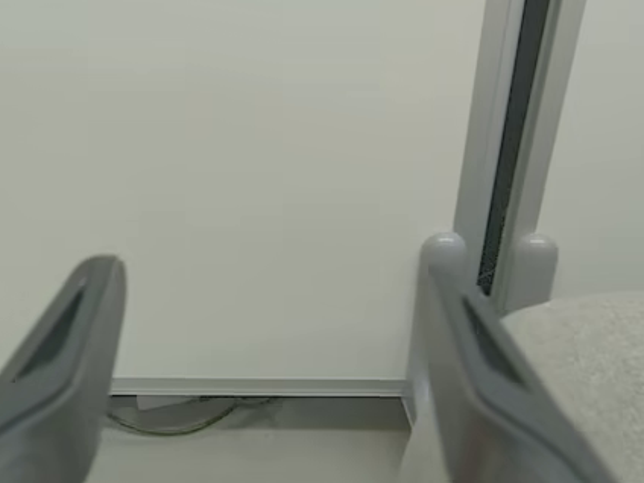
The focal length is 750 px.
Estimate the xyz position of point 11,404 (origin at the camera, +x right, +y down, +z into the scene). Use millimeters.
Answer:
(-33, 17, 78)

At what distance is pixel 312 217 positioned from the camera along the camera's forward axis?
0.654m

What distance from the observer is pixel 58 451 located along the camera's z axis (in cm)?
8.0

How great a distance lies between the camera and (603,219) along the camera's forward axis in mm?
676

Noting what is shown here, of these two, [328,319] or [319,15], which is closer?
[319,15]

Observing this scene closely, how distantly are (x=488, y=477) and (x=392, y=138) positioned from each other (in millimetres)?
557

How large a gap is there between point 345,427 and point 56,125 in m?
0.426

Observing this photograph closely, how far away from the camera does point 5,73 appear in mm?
575

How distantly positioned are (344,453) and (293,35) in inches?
16.47

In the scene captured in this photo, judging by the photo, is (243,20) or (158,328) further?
(158,328)

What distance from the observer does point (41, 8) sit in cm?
55.4

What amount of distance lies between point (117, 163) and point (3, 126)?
0.096 metres

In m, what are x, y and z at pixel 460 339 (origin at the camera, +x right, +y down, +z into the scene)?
(0.016, 0.011, 0.088)

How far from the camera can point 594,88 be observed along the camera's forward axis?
61.8cm

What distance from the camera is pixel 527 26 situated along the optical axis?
597 millimetres

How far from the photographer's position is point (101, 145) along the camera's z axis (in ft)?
1.996

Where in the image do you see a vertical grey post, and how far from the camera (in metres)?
(492, 84), 0.611 metres
